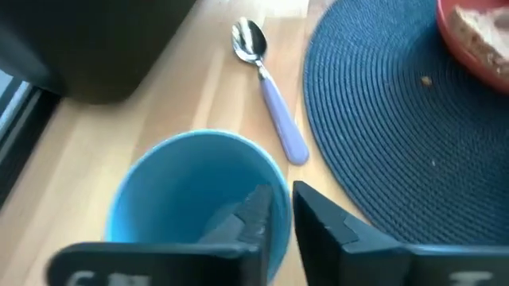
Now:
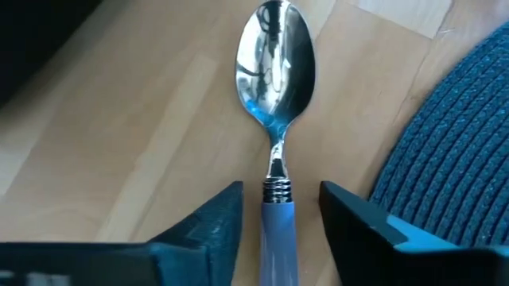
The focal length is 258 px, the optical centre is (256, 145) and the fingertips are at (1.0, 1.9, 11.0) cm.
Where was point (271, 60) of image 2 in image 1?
[246, 39]
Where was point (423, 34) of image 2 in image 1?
[301, 17]
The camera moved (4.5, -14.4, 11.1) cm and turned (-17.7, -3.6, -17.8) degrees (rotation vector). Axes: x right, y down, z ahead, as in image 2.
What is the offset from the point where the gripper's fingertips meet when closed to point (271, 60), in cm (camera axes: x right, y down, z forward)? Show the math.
Same point in image 1: (246, 39)
Lens distortion: small
Without the rotation = (246, 39) rotated by (17.7, 3.6, 17.8) degrees = (316, -66)
Parallax in y = -66 - 60 = -126 px
Pixels from centre = -66 - 145 = -211 px
Depth = (focal length · move down - pixels from centre · move ahead) / parallax = (258 · (-14.4) - (-211) · 11.1) / (-126) = (-3715.2 - (-2342.1)) / (-126) = -1373.1 / (-126) = 10.9 cm
Right of the camera = (x - centre x) · depth / focal length = (271 - 256) · 10.9 / 258 = 0.6 cm
Down from the camera = (y - centre y) · depth / focal length = (60 - 145) · 10.9 / 258 = -3.6 cm
From the fingertips = (right, down, depth) - fingertips = (0.6, -3.6, 10.9) - (1.0, 1.9, 11.0) = (-0.4, -5.5, -0.1) cm
Between the fingers? no
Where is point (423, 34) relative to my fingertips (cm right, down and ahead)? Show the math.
Same point in image 1: (301, 17)
Lens distortion: small
Without the rotation = (301, 17) rotated by (17.7, 3.6, 17.8) degrees = (392, -77)
Parallax in y = -77 - 34 = -111 px
Pixels from centre = -77 - 145 = -222 px
Depth = (focal length · move down - pixels from centre · move ahead) / parallax = (258 · (-14.4) - (-222) · 11.1) / (-111) = (-3715.2 - (-2464.2)) / (-111) = -1251 / (-111) = 11.3 cm
Right of the camera ≈ 7.4 cm
Down from the camera ≈ -5.0 cm
From the fingertips = (right, down, depth) - fingertips = (7.4, -5.0, 11.3) - (1.0, 1.9, 11.0) = (6.4, -6.9, 0.3) cm
Between the fingers? no
